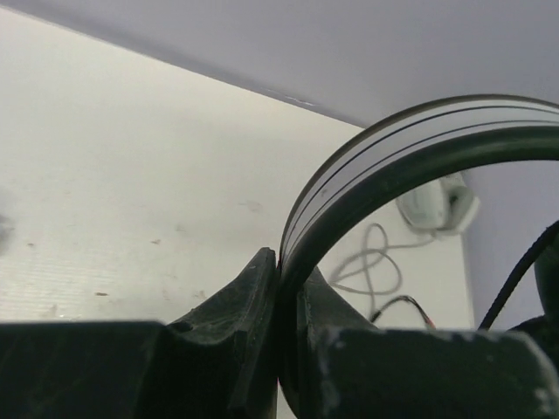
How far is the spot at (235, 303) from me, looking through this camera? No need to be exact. About 9 cm
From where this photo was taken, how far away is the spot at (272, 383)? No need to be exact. About 10 cm
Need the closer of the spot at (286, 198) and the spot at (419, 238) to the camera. The spot at (286, 198)
